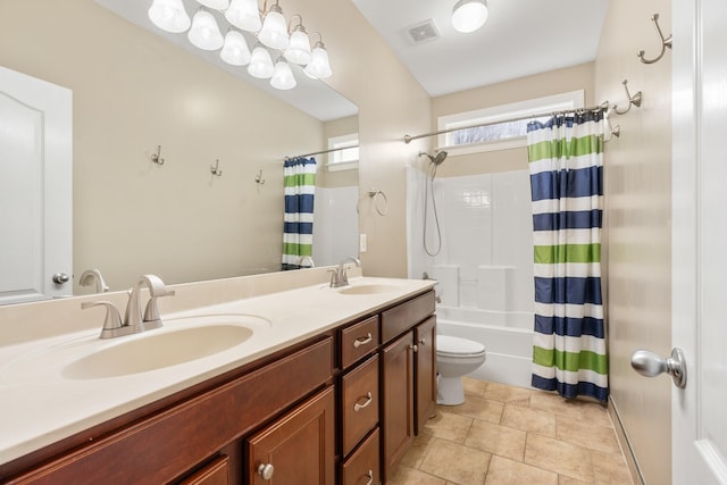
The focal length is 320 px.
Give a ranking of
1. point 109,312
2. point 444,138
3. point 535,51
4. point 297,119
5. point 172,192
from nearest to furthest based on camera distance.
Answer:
point 109,312 → point 172,192 → point 297,119 → point 535,51 → point 444,138

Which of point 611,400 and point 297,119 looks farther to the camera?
point 611,400

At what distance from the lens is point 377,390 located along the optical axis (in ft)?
4.24

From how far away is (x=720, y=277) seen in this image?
0.45 meters

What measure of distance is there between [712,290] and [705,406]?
174 mm

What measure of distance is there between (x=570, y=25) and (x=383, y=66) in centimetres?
131

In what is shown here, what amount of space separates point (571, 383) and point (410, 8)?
271 cm

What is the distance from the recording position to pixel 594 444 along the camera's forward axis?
5.80 feet

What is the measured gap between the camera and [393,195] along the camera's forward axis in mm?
2547

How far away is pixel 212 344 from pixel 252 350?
34cm

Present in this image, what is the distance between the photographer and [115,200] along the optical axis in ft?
3.27

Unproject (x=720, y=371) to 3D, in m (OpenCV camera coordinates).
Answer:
(0.49, 0.18, 0.44)

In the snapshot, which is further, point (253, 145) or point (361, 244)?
point (361, 244)

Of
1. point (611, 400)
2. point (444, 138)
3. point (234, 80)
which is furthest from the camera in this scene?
point (444, 138)

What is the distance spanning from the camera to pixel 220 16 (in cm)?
131

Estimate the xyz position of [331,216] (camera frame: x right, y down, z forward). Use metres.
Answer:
(-0.20, -0.16, 1.96)

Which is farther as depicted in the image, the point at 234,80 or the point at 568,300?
the point at 568,300

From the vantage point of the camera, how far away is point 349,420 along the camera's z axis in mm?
1095

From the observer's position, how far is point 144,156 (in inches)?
42.3

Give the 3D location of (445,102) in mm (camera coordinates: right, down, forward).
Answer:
(830, -1408, 3260)

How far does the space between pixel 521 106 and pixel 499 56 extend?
55 cm

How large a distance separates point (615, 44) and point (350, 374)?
2.31m

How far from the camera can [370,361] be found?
48.6 inches
